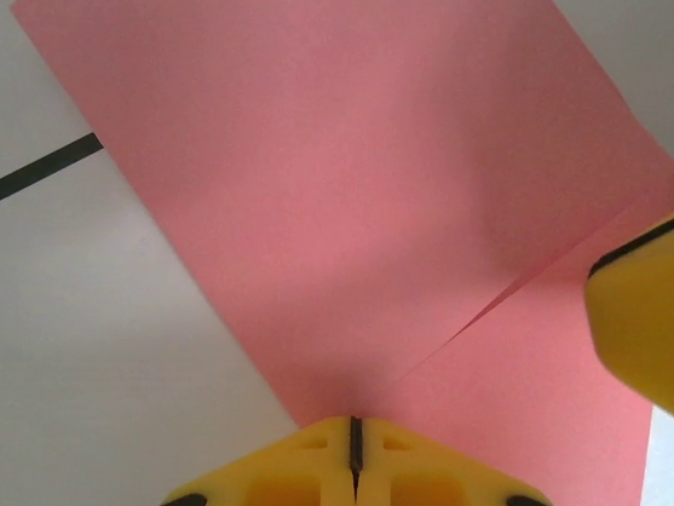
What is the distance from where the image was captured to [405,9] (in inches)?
4.01

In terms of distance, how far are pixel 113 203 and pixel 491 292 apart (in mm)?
79

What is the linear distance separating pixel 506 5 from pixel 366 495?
100 millimetres

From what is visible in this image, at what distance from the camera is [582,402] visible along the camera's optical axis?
9.7 cm

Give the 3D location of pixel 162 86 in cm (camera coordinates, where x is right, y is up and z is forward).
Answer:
(-3.5, 3.4, 9.9)

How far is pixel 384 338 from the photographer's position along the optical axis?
9.7cm

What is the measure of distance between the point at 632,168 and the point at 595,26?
32mm

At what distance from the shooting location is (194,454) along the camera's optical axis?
0.310 ft

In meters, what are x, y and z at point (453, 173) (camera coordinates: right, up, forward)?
(0.024, 0.016, 0.099)

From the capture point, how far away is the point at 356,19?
0.10 m

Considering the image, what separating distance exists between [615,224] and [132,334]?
102 millimetres

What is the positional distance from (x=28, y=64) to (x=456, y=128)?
8.8 centimetres

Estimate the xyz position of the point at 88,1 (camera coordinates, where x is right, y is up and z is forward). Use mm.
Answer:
(-51, 51, 100)

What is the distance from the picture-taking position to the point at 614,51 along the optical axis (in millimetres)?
103

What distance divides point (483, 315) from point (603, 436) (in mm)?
36

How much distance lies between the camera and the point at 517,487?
64 mm

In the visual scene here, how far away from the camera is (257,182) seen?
9.8cm

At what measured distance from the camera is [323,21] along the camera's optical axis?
10.1 centimetres
